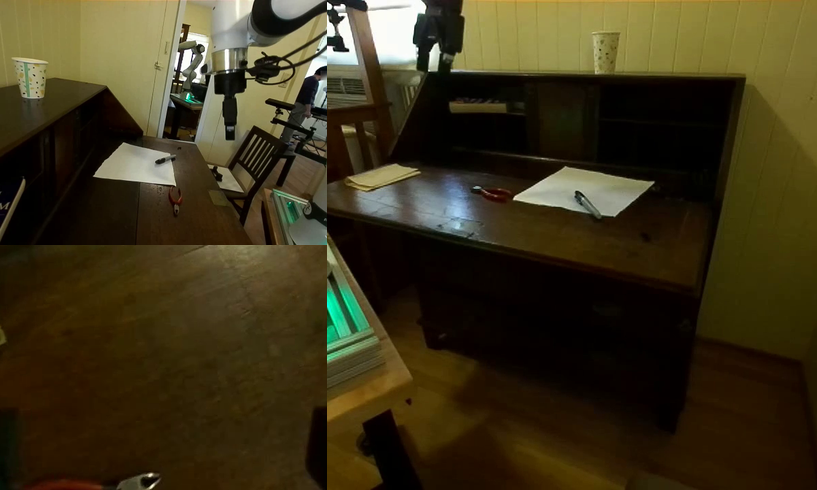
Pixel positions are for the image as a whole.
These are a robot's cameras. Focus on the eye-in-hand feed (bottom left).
I'd like the distance from the camera to the surface at (296,410). (Unit: mm) Roughly is fine. Don't use digits.

Four hundred seventy-nine millimetres.

what is distance of the surface at (166,455) to the camera
(Unit: mm) Roughly is fine. Don't use digits.

Four hundred fifty-seven millimetres.

What's the spatial distance between the surface at (166,455) and the surface at (181,274)? (Unit: mm) Roughly is fine. Don't use digits.

One hundred fifty-one millimetres.

What's the distance to the surface at (34,271) from the camera position? (Unit: mm) Roughly is fine. Don't use digits.

Four hundred twenty-two millimetres.

Please tell me the depth of the surface at (87,311) as seen from the camera. (Unit: mm) Roughly is fine. Don't use digits.

Four hundred thirty-four millimetres.

Find the depth of the surface at (180,303). (Unit: mm) Roughly is fine. Don't use digits.

Four hundred fifty-one millimetres.

What's the depth of the surface at (132,337) in this frame? (Unit: mm) Roughly is fine. Don't use digits.

Four hundred forty-four millimetres.

If I'm looking through this camera, how far away is the surface at (181,274)? (Unit: mm) Roughly is fine. Don't use digits.

Four hundred fifty millimetres.

